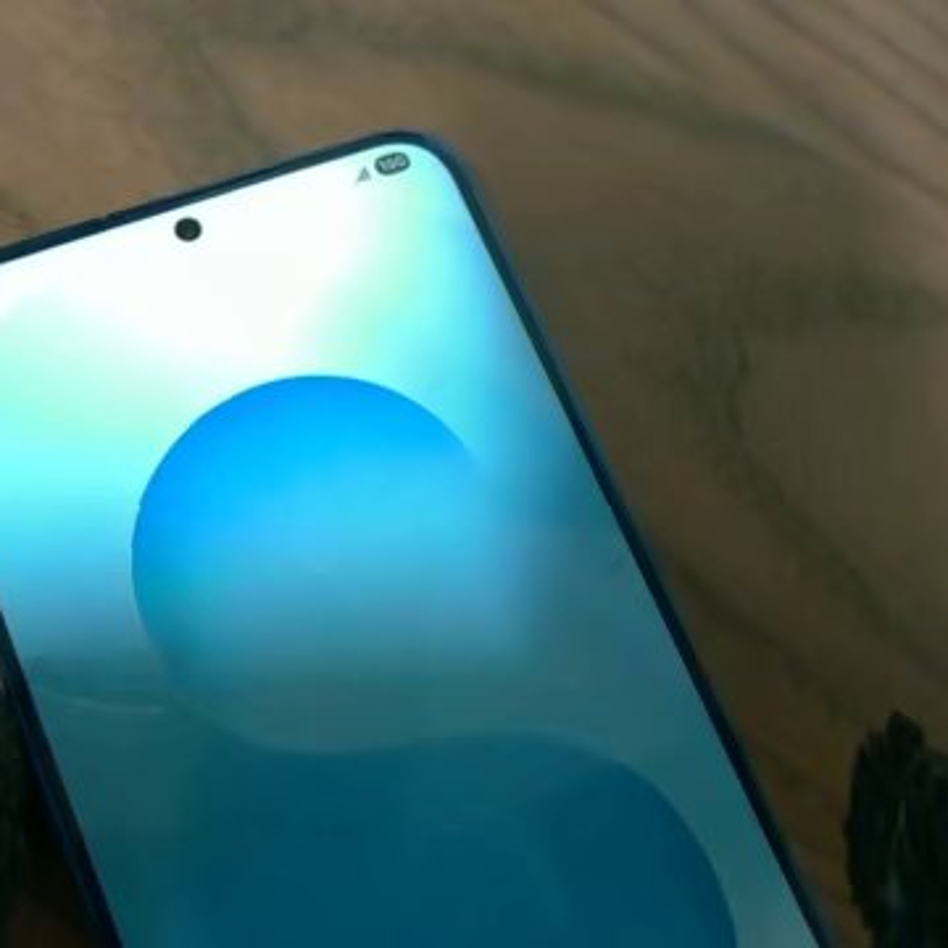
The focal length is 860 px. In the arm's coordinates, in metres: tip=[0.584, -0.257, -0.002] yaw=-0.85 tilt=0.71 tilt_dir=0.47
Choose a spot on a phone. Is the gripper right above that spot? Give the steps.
Phone: pixel (312, 551)
Where the gripper would land: (440, 777)
Gap right in the image ≈ -0.016 m
Gap up in the image ≈ 0.024 m
Image right, in the arm's axes = (cos(yaw), sin(yaw)) = (cos(-0.85), sin(-0.85)) = (0.660, -0.751)
Image up, in the arm's axes = (-sin(yaw), cos(yaw)) = (0.751, 0.660)
Move = gap right × image right + gap up × image up = -0.016 × (0.660, -0.751) + 0.024 × (0.751, 0.660) = (0.007, 0.028) m
Goal = tip + move = (0.584, -0.257) + (0.007, 0.028) = (0.591, -0.229) m
Distance to move = √(0.007² + 0.028²) = 0.029 m
Lined up (within 0.02 m)? 0.029 ≥ 0.02, so no
